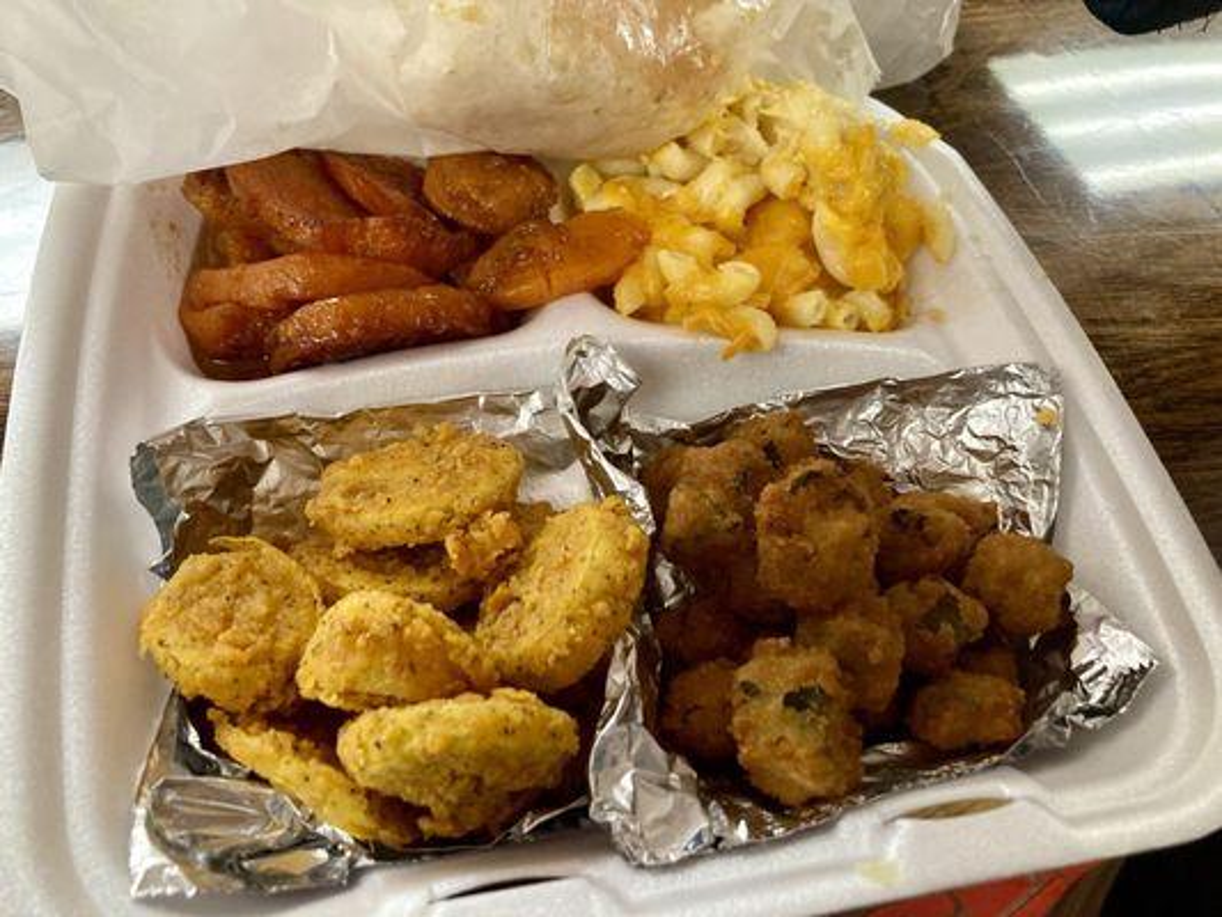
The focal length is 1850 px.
To pick up the aluminum foil liner @ column 915, row 452, how wide is it across, in mm?
114 millimetres
How far is the aluminum foil liner @ column 915, row 452 from where the picture was taken, in mm?
385 millimetres
